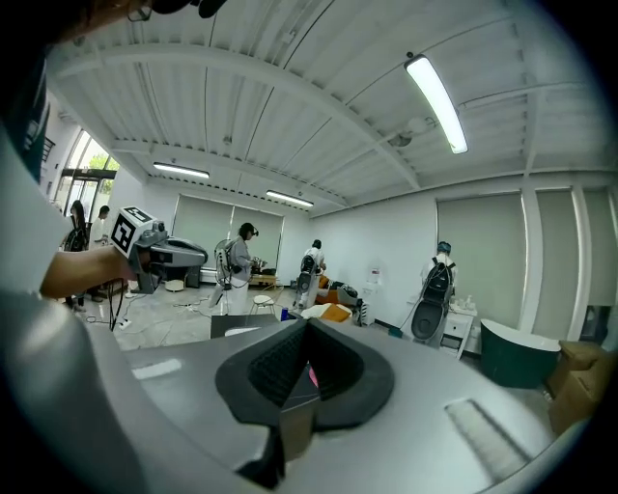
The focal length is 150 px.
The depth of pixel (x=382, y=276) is 2.91 m.
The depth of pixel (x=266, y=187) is 3.71 m.
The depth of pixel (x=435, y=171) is 1.86 m.
